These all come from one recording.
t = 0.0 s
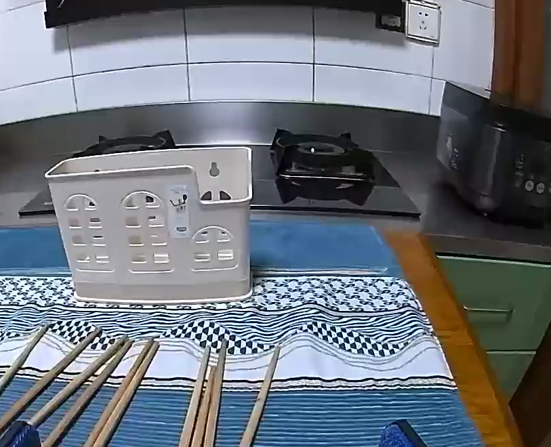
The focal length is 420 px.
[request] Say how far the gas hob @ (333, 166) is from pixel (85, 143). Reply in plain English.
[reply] It comes to 27.7 in.
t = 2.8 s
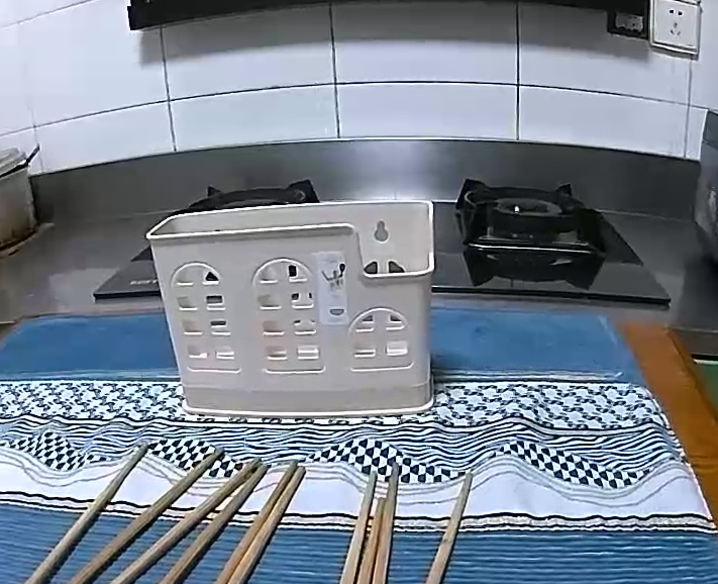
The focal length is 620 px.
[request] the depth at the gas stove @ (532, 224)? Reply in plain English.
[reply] 34.3 in.
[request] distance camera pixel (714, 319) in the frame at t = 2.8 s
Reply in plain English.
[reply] It's 26.5 in away.
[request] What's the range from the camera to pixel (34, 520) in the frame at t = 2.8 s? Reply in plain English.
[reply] Approximately 13.7 in.
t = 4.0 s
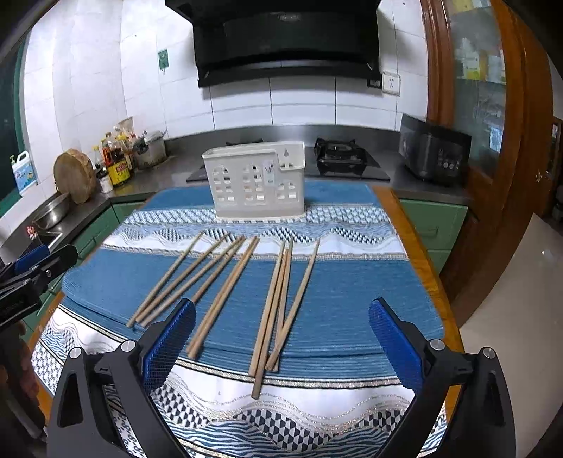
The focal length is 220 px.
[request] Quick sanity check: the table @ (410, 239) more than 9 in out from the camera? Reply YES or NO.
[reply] YES
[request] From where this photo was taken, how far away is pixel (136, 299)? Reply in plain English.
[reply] I'd say 11.3 in.
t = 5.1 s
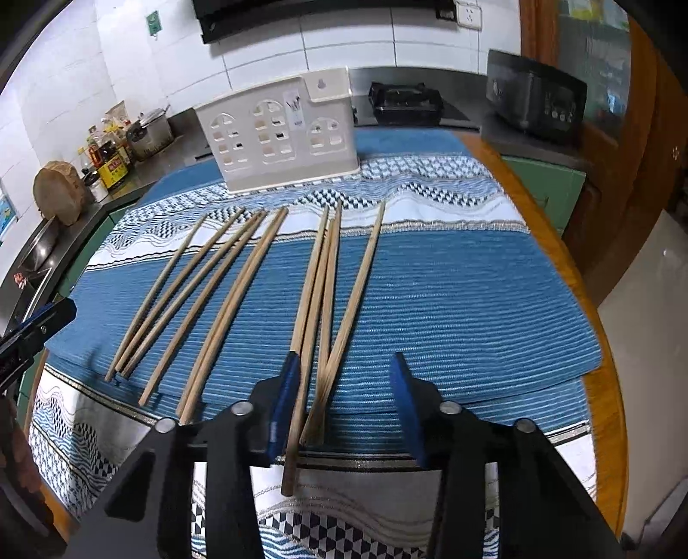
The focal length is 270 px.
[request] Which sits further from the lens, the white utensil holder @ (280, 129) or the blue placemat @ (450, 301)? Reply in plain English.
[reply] The white utensil holder is further.
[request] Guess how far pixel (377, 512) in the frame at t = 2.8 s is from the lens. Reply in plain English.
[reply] Looks like 13.5 in.
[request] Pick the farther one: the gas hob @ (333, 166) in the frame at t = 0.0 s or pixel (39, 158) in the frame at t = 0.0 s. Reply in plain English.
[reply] The more distant is pixel (39, 158) in the frame at t = 0.0 s.
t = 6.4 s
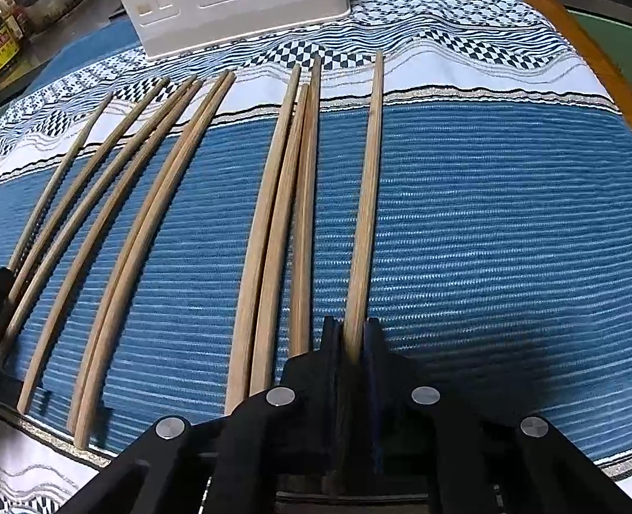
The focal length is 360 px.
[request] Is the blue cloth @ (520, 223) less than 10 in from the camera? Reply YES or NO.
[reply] YES
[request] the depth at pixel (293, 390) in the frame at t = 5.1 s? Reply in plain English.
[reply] I'd say 4.1 in.
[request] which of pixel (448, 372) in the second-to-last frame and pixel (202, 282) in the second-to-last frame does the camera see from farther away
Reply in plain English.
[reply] Pixel (202, 282) in the second-to-last frame, it's more distant.
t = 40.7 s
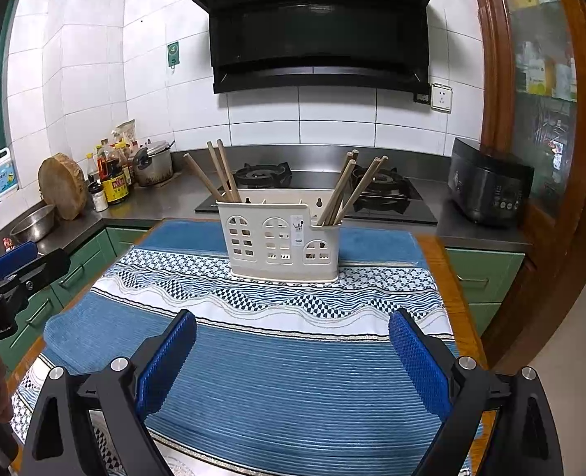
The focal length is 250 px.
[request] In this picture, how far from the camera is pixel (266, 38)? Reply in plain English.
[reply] Somewhere near 30.2 in.
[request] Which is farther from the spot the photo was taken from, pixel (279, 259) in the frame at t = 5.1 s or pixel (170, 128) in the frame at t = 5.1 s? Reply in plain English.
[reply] Pixel (170, 128) in the frame at t = 5.1 s is the more distant one.
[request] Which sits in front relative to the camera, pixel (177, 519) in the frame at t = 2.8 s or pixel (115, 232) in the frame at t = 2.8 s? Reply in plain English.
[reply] pixel (177, 519) in the frame at t = 2.8 s
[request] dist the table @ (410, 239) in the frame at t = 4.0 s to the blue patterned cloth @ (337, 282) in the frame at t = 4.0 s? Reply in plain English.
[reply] 7.8 in
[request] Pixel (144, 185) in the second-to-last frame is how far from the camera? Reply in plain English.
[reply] Looks like 7.2 in.
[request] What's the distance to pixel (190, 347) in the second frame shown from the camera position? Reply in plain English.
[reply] I'd say 17.6 in.
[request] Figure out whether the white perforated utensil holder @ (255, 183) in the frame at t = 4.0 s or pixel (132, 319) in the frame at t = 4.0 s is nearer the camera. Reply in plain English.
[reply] Pixel (132, 319) in the frame at t = 4.0 s is nearer.
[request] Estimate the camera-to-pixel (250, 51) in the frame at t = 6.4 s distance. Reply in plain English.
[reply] It's 9.3 in away.
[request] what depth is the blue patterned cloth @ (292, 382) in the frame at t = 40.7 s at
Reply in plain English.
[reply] I'd estimate 10.5 in.
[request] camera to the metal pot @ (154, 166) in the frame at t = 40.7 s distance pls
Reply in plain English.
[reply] Somewhere near 40.3 in.
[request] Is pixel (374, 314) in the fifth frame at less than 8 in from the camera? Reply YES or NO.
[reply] YES
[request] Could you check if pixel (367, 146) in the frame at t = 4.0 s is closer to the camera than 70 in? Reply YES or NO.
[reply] YES
